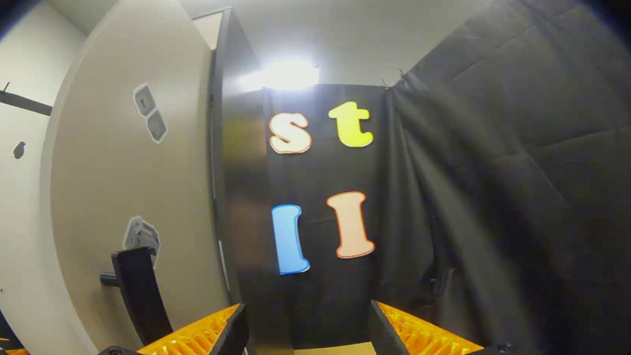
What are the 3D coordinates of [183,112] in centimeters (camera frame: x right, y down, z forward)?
(-13.9, -8.3, 22.8)

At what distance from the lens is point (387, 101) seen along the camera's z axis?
1.24m

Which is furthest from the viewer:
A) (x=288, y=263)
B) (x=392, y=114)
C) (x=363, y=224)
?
(x=392, y=114)

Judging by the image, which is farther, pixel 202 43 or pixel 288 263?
pixel 288 263

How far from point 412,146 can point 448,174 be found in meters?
0.29

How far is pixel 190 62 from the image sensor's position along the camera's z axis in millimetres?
241

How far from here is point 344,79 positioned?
142.5cm

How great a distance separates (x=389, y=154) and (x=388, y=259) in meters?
0.54

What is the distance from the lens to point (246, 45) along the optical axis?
1.426 feet

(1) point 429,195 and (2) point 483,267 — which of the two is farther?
(1) point 429,195

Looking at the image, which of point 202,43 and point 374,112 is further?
point 374,112

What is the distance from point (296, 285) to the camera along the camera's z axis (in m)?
0.84

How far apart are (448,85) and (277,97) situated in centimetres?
74.8

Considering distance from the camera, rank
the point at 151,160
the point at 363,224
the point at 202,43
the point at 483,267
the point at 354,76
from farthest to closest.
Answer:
the point at 354,76 → the point at 363,224 → the point at 483,267 → the point at 202,43 → the point at 151,160

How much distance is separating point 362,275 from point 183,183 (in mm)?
892

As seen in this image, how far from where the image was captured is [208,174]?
0.27 meters

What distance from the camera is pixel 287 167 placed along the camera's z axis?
981 millimetres

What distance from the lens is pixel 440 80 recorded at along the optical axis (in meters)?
0.80

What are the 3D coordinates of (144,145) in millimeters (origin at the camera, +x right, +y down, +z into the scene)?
(-136, -34, 161)

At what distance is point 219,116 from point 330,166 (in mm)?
772

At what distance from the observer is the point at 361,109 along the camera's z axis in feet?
3.89

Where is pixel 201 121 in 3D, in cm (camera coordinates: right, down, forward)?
(-13.6, -8.0, 26.9)

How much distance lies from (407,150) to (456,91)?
0.42 metres
